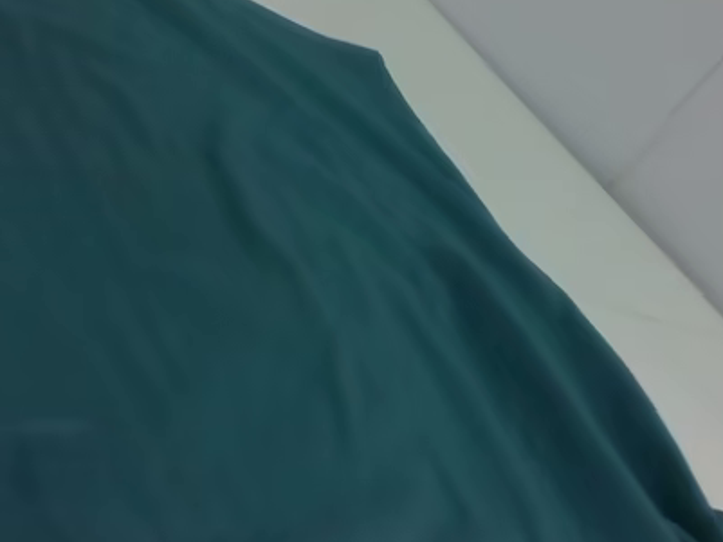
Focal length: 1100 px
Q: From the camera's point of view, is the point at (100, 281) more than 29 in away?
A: no
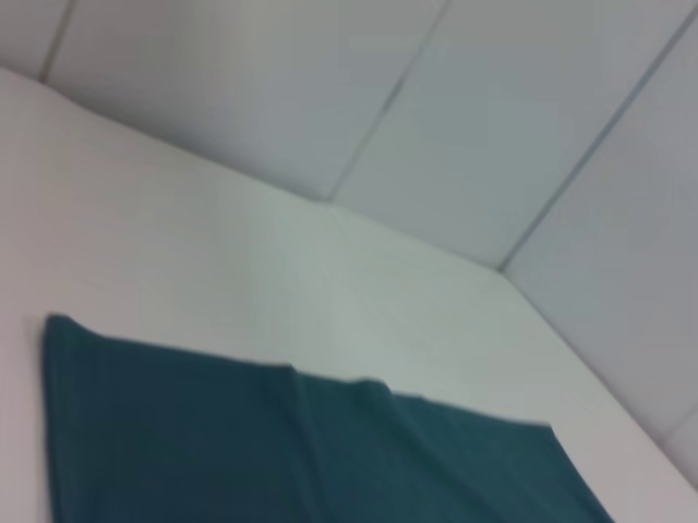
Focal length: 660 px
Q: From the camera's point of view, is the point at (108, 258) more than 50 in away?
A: no
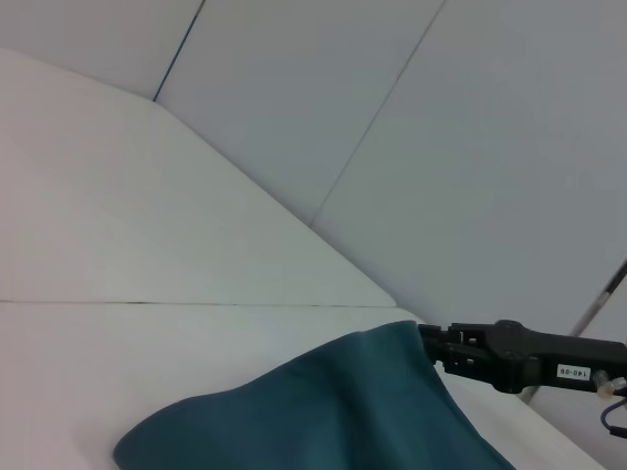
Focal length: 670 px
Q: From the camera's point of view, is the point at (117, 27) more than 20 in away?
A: yes
